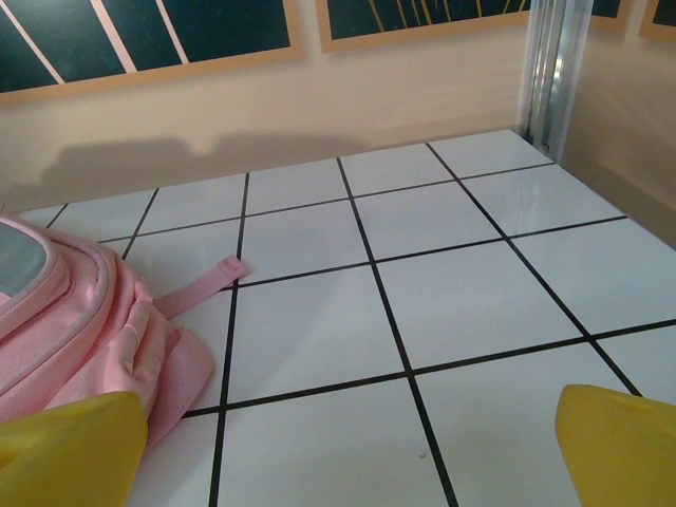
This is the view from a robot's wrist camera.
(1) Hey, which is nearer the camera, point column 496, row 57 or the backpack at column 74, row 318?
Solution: backpack at column 74, row 318
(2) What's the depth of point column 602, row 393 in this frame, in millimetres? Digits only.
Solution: 82
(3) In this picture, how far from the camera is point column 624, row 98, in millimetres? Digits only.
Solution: 376
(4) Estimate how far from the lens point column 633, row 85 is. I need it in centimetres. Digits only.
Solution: 36.5
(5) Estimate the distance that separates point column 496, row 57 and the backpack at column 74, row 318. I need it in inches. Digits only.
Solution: 18.4
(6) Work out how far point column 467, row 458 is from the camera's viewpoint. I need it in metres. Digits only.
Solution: 0.182
